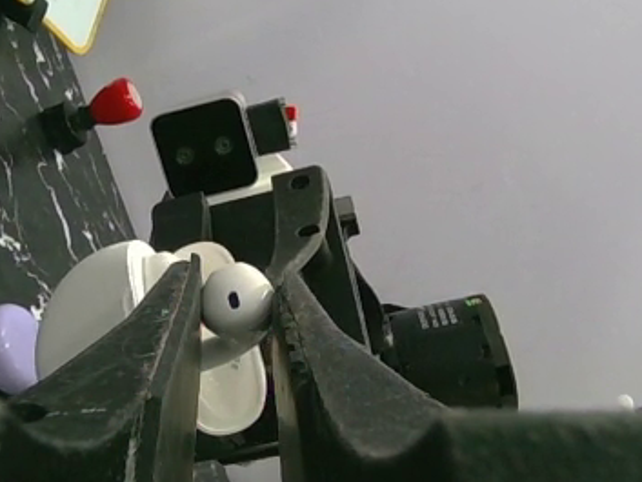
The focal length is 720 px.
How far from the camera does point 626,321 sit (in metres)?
0.66

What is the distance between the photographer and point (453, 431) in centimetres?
3.5

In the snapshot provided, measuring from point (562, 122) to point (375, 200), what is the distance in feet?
0.60

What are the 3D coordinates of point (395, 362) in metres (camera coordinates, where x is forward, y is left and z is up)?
(0.326, -0.032, -0.054)

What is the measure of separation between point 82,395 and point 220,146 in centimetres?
23.4

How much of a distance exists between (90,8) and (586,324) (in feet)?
1.75

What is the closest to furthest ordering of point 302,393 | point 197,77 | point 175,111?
point 302,393
point 175,111
point 197,77

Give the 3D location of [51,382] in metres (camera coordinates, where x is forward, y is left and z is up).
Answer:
(0.085, 0.033, -0.017)

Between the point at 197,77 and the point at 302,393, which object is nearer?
the point at 302,393

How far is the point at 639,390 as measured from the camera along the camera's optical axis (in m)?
0.67

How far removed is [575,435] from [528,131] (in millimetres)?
666

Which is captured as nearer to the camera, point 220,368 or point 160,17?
point 220,368

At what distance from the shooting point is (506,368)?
1.052 feet

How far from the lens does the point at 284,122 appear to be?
1.054 feet

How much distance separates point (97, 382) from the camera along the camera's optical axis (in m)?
0.09

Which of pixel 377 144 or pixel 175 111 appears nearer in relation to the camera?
pixel 175 111

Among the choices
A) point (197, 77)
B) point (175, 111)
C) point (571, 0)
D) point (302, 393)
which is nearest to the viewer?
point (302, 393)

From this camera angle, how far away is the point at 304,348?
100mm

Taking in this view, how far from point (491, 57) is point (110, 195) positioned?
0.38 meters

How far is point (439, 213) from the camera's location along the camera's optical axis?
26.92 inches

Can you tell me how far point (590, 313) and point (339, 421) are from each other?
0.64 m

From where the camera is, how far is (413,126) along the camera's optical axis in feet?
2.24

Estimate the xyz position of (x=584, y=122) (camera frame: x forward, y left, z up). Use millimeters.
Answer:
(660, -235, 107)
